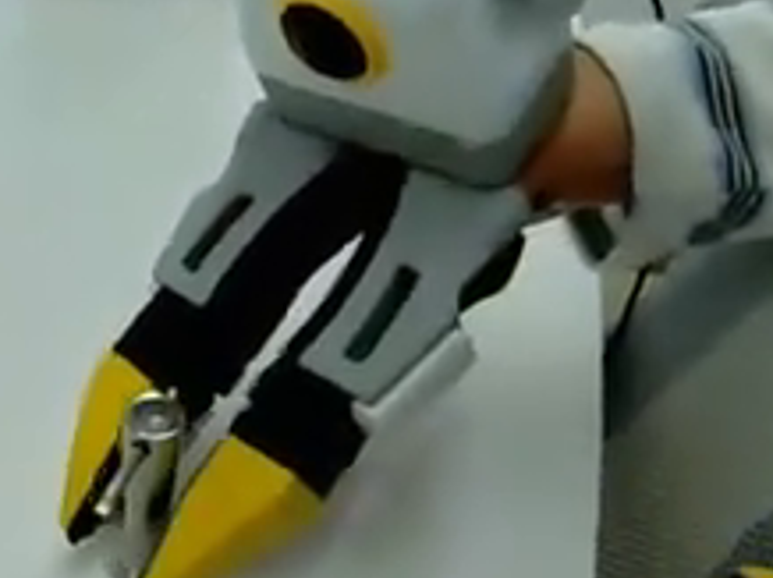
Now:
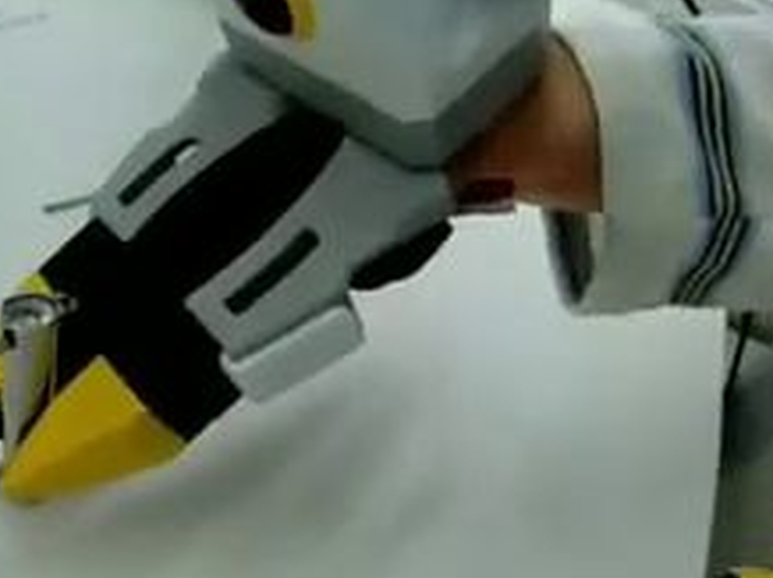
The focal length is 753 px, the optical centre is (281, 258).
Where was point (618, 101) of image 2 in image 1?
moved
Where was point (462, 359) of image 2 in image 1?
hidden
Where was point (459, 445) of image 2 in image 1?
hidden
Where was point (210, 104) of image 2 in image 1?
moved
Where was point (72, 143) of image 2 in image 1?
out of view
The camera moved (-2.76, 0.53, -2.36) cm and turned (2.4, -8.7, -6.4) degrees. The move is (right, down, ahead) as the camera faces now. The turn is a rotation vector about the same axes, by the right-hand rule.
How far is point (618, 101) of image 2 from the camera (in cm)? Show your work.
In image 1: it moved, so can't triangulate
Depth: about 18.3 cm
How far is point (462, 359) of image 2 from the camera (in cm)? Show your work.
In image 1: hidden, so can't triangulate
Depth: about 31.4 cm
